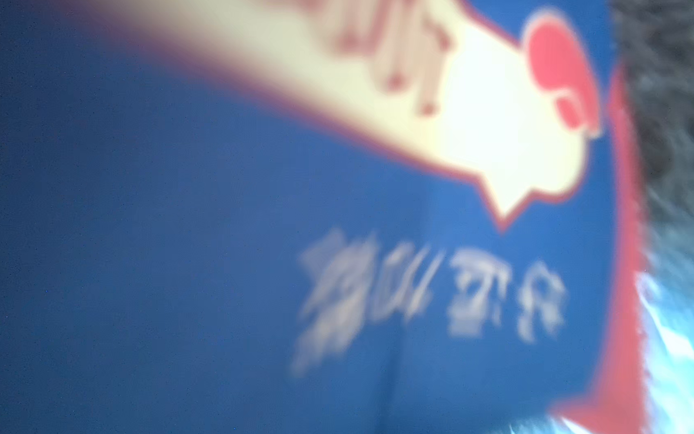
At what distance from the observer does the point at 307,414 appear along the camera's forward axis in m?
0.071

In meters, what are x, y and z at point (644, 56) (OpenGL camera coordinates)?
(0.111, 0.056, -0.107)

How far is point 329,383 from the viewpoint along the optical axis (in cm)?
8.2

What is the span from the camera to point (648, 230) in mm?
114

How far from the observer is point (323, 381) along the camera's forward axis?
3.42 inches

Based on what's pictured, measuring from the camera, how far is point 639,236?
0.379 ft

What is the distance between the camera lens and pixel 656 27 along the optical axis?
4.10 inches

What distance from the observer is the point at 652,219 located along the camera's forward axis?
113 millimetres

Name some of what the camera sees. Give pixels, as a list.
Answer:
- blue band [197,227]

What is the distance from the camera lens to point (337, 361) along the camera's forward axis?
94 millimetres
